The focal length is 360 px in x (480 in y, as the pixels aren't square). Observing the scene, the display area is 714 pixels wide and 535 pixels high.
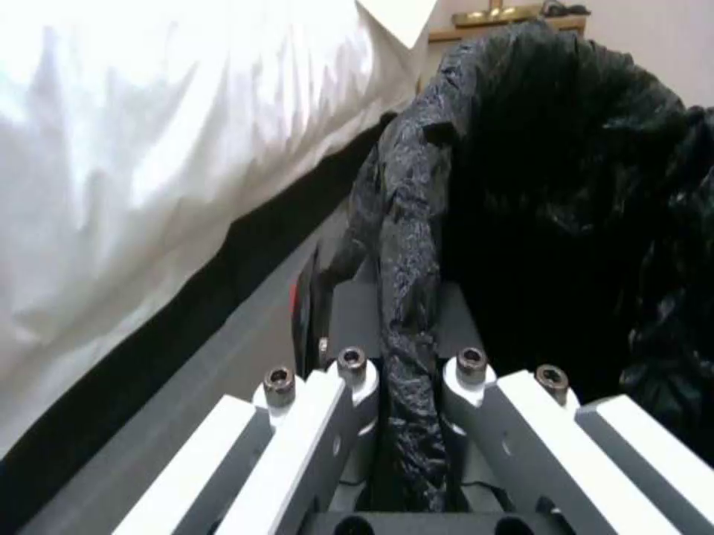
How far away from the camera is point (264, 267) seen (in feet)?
1.960

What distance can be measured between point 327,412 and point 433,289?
0.041 meters

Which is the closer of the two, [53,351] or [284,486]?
[284,486]

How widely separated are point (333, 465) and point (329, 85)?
0.590 m

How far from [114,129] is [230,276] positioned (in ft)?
0.794

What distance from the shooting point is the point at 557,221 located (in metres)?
0.191

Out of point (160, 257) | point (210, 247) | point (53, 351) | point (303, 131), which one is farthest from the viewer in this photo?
point (303, 131)

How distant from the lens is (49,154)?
25.9cm

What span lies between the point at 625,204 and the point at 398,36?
62.5 cm

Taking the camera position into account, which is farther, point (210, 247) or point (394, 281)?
point (210, 247)

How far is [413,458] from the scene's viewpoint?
0.089m

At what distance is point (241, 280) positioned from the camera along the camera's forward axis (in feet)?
1.791

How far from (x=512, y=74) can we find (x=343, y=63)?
557 mm

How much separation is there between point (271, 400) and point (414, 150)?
6.9cm

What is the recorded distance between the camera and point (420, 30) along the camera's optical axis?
712mm

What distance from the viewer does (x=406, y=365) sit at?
95 millimetres

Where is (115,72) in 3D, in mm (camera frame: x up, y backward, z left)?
(125, -304, 204)

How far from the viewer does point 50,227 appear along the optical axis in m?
0.263

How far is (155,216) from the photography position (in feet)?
1.089

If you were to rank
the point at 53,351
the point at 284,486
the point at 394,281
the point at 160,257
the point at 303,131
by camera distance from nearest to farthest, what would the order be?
1. the point at 284,486
2. the point at 394,281
3. the point at 53,351
4. the point at 160,257
5. the point at 303,131

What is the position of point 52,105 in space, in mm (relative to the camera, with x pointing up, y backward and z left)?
(90, -262, 221)

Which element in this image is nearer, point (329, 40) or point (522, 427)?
point (522, 427)

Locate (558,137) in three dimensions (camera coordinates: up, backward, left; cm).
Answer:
(4.7, -17.1, -9.5)
